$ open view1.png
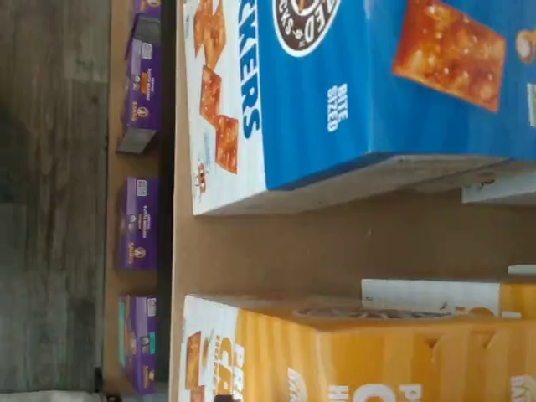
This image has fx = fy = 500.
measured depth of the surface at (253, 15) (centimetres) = 21.6
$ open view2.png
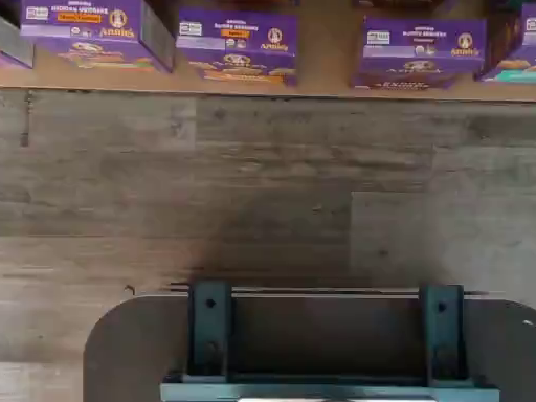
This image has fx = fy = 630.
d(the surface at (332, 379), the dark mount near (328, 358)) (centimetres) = 4.8
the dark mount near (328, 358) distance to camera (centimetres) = 66.3
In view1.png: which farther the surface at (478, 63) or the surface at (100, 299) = surface at (100, 299)
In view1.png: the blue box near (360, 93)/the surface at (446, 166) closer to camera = blue box near (360, 93)
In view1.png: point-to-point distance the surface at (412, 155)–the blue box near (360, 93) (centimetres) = 2.2
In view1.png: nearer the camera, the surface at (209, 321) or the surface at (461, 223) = surface at (209, 321)
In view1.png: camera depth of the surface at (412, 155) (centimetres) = 13.8
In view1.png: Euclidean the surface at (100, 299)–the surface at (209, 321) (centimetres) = 80.2
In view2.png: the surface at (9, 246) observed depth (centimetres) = 101.2
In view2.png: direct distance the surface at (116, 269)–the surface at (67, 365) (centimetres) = 16.9
